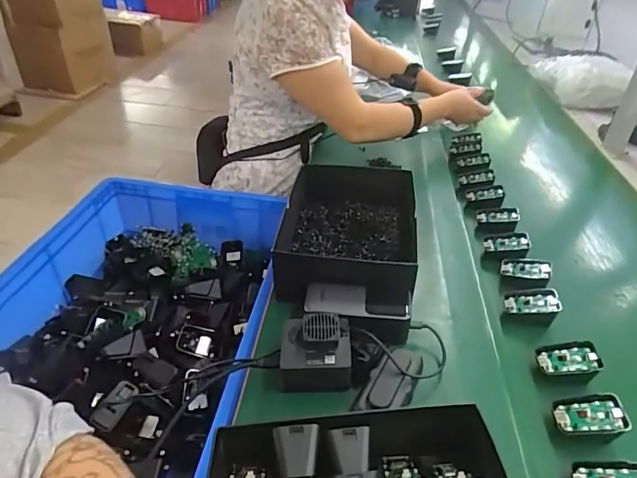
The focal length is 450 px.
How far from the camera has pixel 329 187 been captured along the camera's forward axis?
2.508 feet

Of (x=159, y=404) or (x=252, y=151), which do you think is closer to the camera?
(x=159, y=404)

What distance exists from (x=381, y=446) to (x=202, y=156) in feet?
2.986

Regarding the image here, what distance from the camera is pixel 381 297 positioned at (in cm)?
58.6

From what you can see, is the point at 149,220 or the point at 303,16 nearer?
the point at 303,16

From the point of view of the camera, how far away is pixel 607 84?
129.2 cm

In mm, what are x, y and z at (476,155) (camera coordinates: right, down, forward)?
(342, -181, 949)

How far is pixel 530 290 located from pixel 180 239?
0.684m

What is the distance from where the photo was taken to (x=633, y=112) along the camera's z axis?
97.4 centimetres

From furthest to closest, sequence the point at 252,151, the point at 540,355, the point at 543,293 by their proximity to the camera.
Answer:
the point at 252,151, the point at 543,293, the point at 540,355

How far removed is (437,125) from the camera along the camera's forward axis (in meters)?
1.129

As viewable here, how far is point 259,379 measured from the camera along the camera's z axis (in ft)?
1.698

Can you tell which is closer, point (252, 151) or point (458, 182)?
point (458, 182)

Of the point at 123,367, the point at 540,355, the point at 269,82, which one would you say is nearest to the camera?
the point at 540,355

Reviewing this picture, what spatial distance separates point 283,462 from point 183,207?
0.666 m

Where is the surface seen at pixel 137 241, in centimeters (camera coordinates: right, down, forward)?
(-37.7, 0.4, 96.7)

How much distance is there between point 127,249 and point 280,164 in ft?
1.190

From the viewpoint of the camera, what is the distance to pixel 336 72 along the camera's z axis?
0.832 metres

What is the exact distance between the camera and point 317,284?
58.5 cm

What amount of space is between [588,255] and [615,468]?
42.1cm

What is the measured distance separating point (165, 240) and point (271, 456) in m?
0.658

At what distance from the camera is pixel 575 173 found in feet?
4.364

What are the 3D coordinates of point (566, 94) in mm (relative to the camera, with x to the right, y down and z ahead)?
(760, -444, 1327)
